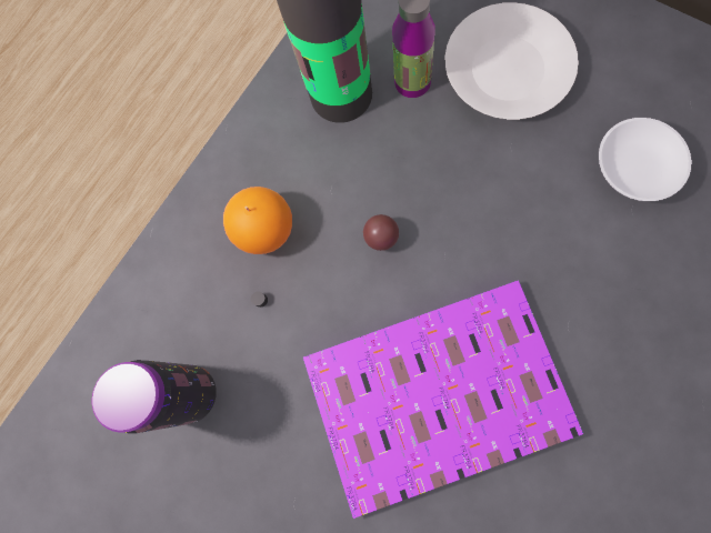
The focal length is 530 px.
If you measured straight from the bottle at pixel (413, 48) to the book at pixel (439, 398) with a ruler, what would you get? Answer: 36.2 cm
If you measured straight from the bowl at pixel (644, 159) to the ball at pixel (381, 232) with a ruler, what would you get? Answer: 31.4 cm
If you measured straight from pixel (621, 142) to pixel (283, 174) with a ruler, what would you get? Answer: 39.2 cm
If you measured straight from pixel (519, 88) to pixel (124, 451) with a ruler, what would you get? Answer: 60.3 cm
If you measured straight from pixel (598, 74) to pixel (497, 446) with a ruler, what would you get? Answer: 44.6 cm
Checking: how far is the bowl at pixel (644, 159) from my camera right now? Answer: 58.3 cm
